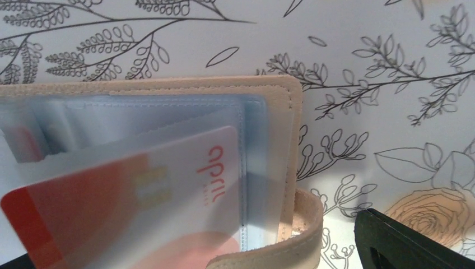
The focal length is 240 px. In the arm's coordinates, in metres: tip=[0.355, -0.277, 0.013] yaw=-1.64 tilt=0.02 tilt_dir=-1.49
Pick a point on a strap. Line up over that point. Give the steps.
Strap: at (294, 254)
Where the gripper would land: (243, 221)
Offset right in the image ≈ 0.016 m
Offset up in the image ≈ 0.007 m, after correcting for the viewing angle (in raw pixels, the point is below the landing spot)
Image right, in the arm's axes = (cos(yaw), sin(yaw)) = (cos(-1.64), sin(-1.64)) = (-0.069, -0.998)
Image up, in the arm's axes = (-sin(yaw), cos(yaw)) = (0.998, -0.069)
Move = offset right · image right + offset up · image up = 0.016 · (-0.069, -0.998) + 0.007 · (0.998, -0.069) = (0.006, -0.016) m
Target = tip + move = (0.355, -0.277) + (0.006, -0.016) = (0.361, -0.293) m
Length of the move = √(0.006² + (-0.016)²) = 0.017 m
Already lined up (within 0.02 m)? 0.017 < 0.02, so yes
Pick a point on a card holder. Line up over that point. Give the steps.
Card holder: at (93, 115)
Where the gripper would land: (243, 221)
Offset right in the image ≈ -0.046 m
Offset up in the image ≈ 0.047 m
Image right, in the arm's axes = (cos(yaw), sin(yaw)) = (cos(-1.64), sin(-1.64)) = (-0.069, -0.998)
Image up, in the arm's axes = (-sin(yaw), cos(yaw)) = (0.998, -0.069)
Move = offset right · image right + offset up · image up = -0.046 · (-0.069, -0.998) + 0.047 · (0.998, -0.069) = (0.050, 0.043) m
Target = tip + move = (0.355, -0.277) + (0.050, 0.043) = (0.405, -0.234) m
Length of the move = √(0.050² + 0.043²) = 0.066 m
Already lined up (within 0.02 m)? 0.066 ≥ 0.02, so no
